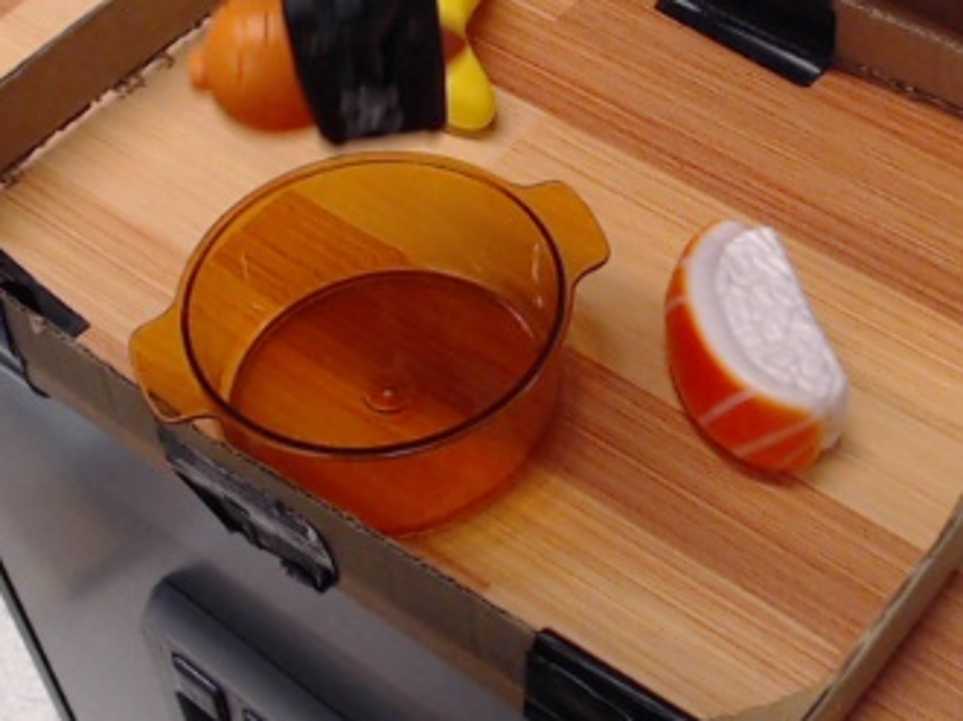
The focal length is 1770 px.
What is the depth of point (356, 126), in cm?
32.1
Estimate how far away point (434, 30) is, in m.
0.334
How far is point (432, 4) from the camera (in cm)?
33.3
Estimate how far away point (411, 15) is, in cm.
32.8
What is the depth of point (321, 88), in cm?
33.9
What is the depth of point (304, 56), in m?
0.332
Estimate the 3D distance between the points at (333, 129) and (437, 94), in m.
0.023
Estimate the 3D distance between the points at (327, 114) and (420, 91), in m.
0.020
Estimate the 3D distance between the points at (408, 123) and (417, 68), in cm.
2.6
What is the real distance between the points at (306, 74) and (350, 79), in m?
0.023
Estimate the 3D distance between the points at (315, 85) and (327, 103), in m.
0.005
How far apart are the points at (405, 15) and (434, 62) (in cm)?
1.4
